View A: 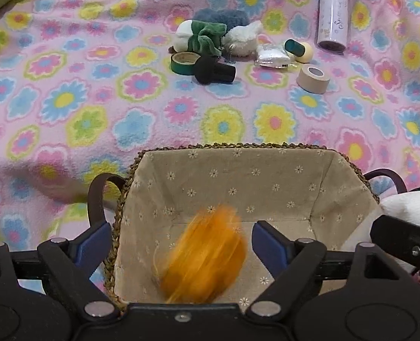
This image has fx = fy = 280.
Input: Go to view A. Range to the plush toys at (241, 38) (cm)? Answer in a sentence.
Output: The plush toys at (241, 38) have a depth from the camera of 40.0 centimeters.
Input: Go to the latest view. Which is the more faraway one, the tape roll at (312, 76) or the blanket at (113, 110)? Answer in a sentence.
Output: Between the tape roll at (312, 76) and the blanket at (113, 110), the one lying at greater depth is the tape roll.
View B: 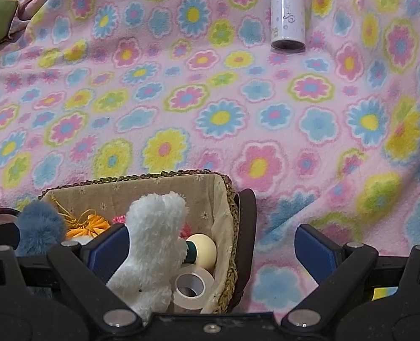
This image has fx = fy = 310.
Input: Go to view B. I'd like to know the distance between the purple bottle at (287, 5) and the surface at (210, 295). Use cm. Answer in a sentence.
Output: The segment joining the purple bottle at (287, 5) and the surface at (210, 295) has a length of 47.2 centimeters.
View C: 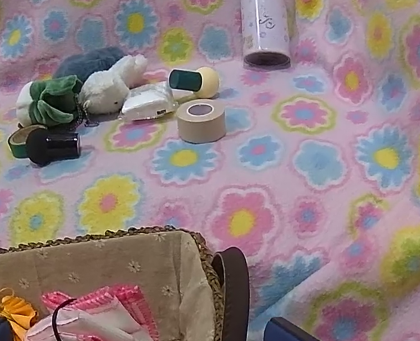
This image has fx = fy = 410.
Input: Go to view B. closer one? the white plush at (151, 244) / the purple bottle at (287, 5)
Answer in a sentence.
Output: Comparing the white plush at (151, 244) and the purple bottle at (287, 5), the smaller distance from the camera belongs to the white plush.
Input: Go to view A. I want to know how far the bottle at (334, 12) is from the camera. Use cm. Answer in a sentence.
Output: The bottle at (334, 12) has a depth from the camera of 46.2 centimeters.
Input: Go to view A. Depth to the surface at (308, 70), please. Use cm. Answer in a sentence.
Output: Measured from the camera, the surface at (308, 70) is 38.3 centimeters away.
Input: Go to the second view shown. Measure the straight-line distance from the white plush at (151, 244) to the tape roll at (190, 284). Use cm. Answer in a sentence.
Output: From the white plush at (151, 244) to the tape roll at (190, 284) it is 8.6 centimeters.
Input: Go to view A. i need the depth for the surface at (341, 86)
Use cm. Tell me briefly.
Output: The depth of the surface at (341, 86) is 41.1 centimeters.
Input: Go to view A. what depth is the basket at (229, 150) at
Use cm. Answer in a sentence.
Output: Along the camera's viewing axis, the basket at (229, 150) is 29.5 centimeters out.
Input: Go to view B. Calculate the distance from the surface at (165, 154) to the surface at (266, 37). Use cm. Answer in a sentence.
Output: The surface at (266, 37) lies at a distance from the surface at (165, 154) of about 33.0 centimeters.
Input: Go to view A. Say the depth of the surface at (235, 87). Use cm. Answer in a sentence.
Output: Measured from the camera, the surface at (235, 87) is 37.2 centimeters away.
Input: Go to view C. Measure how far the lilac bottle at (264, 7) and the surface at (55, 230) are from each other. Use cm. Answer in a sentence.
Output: The lilac bottle at (264, 7) and the surface at (55, 230) are 38.1 centimeters apart.
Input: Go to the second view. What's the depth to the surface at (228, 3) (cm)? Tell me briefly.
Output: The camera depth at the surface at (228, 3) is 53.0 centimeters.
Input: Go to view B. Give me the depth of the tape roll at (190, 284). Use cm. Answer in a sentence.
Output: The tape roll at (190, 284) has a depth from the camera of 27.3 centimeters.
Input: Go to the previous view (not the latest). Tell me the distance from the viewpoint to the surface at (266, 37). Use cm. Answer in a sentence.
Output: In camera coordinates, the surface at (266, 37) has a depth of 54.2 centimeters.
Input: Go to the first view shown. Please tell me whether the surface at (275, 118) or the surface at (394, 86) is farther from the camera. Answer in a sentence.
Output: Between the surface at (275, 118) and the surface at (394, 86), the more distant from the lens is the surface at (394, 86).
